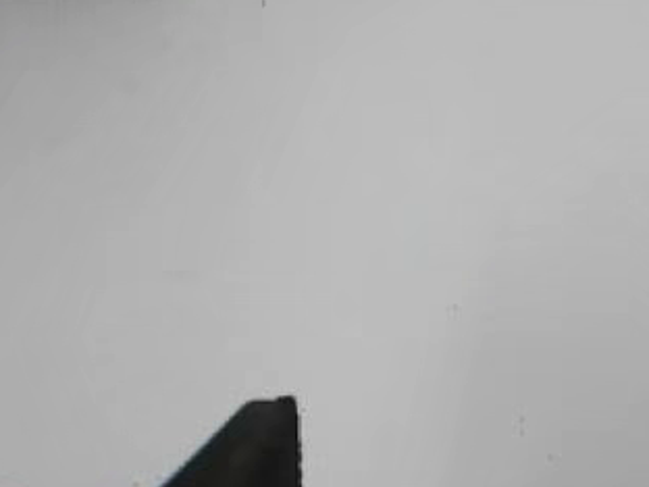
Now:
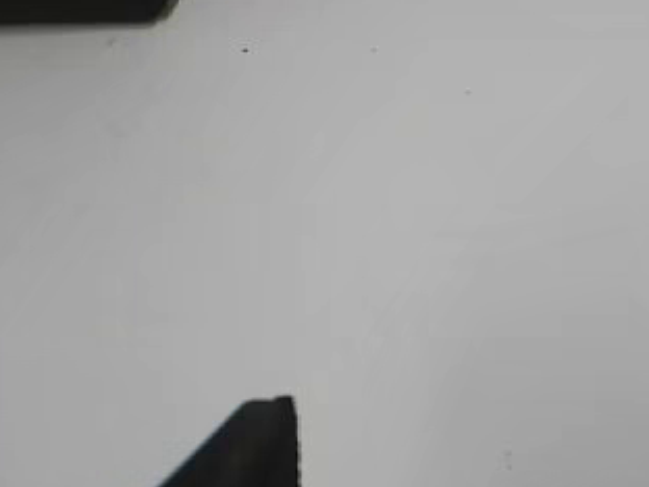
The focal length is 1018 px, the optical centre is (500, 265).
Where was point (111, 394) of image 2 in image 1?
[130, 353]
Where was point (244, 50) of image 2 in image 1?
[263, 4]
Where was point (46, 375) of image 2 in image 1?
[66, 333]
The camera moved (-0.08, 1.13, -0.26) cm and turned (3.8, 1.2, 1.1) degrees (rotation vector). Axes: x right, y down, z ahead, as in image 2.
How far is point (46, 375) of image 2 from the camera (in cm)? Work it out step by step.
Same point in image 1: (66, 333)
Lens distortion: small
With the camera's turn undone = (66, 333) rotated by (-3.8, -1.2, -1.1) degrees = (39, 411)
Disparity in y = 411 - 375 = 36 px
Pixels from centre = 411 - 265 = 146 px
Depth = (focal length * move down - pixels from centre * move ahead) / disparity = (1018 * 1.13 - 146 * (-0.26)) / 36 = (1150.34 - (-37.96)) / 36 = 1188.3 / 36 = 33.0 cm
